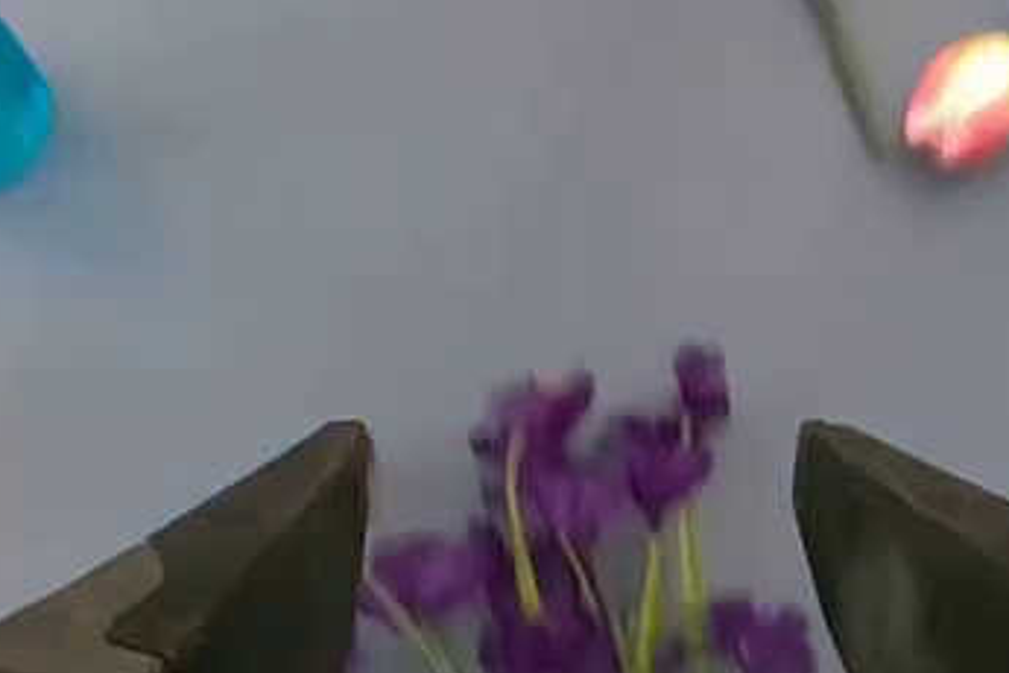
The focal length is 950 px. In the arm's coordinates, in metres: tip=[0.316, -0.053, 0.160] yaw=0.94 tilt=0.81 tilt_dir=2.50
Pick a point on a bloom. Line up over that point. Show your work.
Bloom: pixel (577, 610)
Spot straight below the gripper: (541, 624)
Offset right in the picture ≈ 0.009 m
Offset up in the picture ≈ 0.004 m
Picture right, in the arm's axes = (cos(yaw), sin(yaw)) = (cos(0.94), sin(0.94)) = (0.590, 0.808)
Picture up, in the arm's axes = (-sin(yaw), cos(yaw)) = (-0.808, 0.590)
Move = offset right · picture right + offset up · picture up = 0.009 · (0.590, 0.808) + 0.004 · (-0.808, 0.590) = (0.002, 0.010) m
New position = tip + move = (0.316, -0.053) + (0.002, 0.010) = (0.318, -0.043) m
Distance to move = √(0.002² + 0.010²) = 0.010 m
Lined up already (within 0.02 m)? 0.010 < 0.02, so yes
